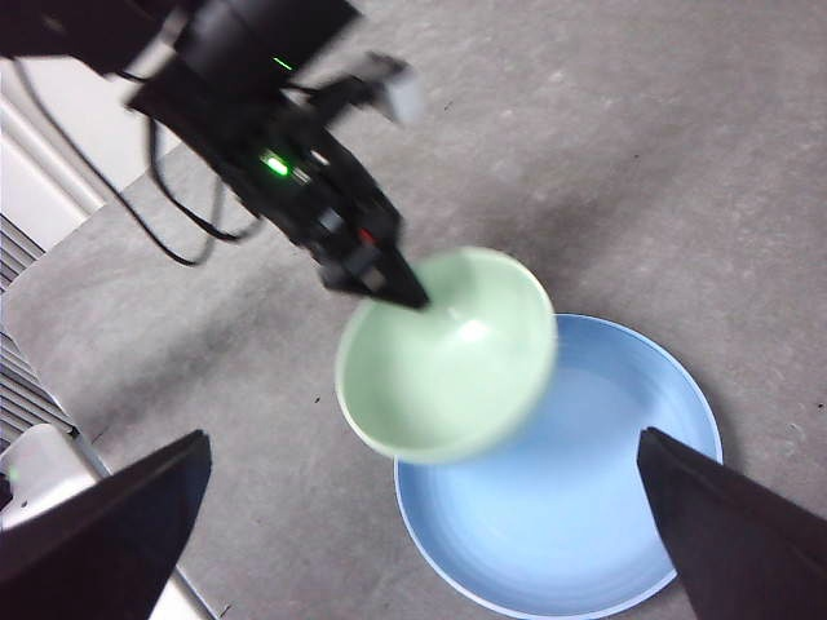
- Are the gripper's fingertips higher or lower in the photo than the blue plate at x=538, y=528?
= higher
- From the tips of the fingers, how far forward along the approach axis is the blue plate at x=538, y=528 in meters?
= 0.18
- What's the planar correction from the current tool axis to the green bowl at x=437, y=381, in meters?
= right: 0.01, down: 0.11
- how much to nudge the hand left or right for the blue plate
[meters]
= right: 0.07
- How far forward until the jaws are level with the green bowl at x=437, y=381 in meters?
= 0.23
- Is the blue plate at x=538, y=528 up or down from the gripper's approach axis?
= down
